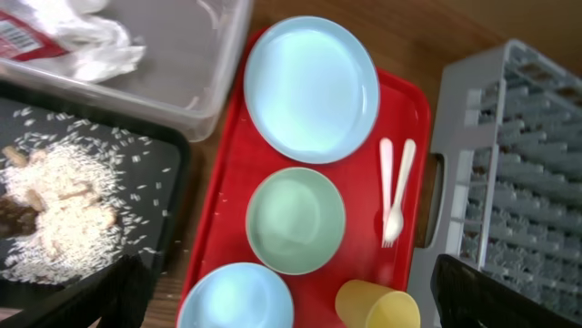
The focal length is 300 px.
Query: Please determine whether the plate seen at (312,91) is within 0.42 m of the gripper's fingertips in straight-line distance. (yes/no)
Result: yes
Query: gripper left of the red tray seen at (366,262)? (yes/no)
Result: yes
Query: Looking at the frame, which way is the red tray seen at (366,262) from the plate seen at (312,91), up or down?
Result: down
